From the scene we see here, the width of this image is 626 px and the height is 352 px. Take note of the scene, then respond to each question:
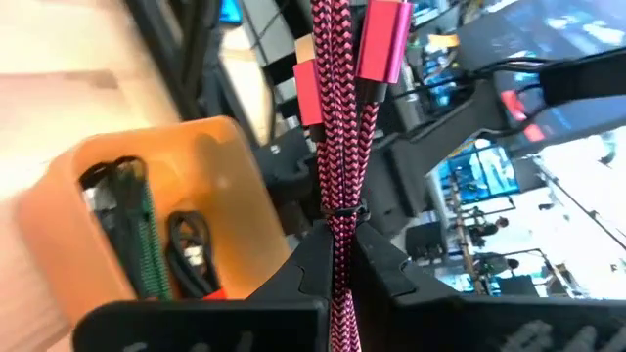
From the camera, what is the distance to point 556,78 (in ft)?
1.135

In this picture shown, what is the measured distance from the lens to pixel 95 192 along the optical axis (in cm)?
16.8

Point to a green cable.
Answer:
[142,240]

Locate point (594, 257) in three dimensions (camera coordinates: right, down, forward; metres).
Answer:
(3.651, 1.012, 4.037)

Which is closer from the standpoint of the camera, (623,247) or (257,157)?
(257,157)

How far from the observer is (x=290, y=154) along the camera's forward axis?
36.4 cm

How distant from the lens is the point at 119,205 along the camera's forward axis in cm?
16.8

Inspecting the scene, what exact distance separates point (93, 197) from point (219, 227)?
4.27 inches

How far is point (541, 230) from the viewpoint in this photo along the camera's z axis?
174.78 inches

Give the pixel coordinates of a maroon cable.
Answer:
(337, 127)

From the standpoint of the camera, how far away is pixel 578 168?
4.153 m

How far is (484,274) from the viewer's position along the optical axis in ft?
14.400

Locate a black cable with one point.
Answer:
(191, 249)

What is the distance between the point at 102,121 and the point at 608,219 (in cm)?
541.7

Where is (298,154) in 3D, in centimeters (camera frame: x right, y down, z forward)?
(-1.3, -2.9, 37.4)

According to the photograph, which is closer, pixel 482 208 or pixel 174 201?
pixel 174 201

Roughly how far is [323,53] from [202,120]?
0.462 feet

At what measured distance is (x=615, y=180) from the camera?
3.845m

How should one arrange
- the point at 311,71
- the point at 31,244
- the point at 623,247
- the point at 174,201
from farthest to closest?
the point at 623,247
the point at 174,201
the point at 31,244
the point at 311,71

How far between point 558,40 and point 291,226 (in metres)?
0.831
